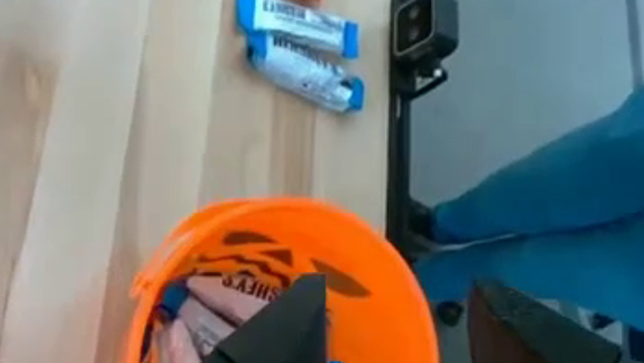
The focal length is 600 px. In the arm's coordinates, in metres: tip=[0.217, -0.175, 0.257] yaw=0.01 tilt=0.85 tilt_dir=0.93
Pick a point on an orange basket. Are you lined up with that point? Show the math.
Orange basket: at (285, 237)
Where the gripper would land if lowered vertically: (88, 350)
Offset right in the picture ≈ 0.076 m
Offset up in the picture ≈ 0.056 m
Picture right, in the arm's axes = (cos(yaw), sin(yaw)) = (cos(0.01), sin(0.01)) = (1.000, 0.010)
Picture up, in the arm's axes = (-sin(yaw), cos(yaw)) = (-0.010, 1.000)
Move = offset right * picture right + offset up * picture up = 0.076 * (1.000, 0.010) + 0.056 * (-0.010, 1.000) = (0.075, 0.057) m
New position = tip + move = (0.217, -0.175) + (0.075, 0.057) = (0.292, -0.118) m
Distance to move = sqrt(0.075^2 + 0.057^2) = 0.094 m
Lined up (within 0.02 m)? 0.094 >= 0.02, so no
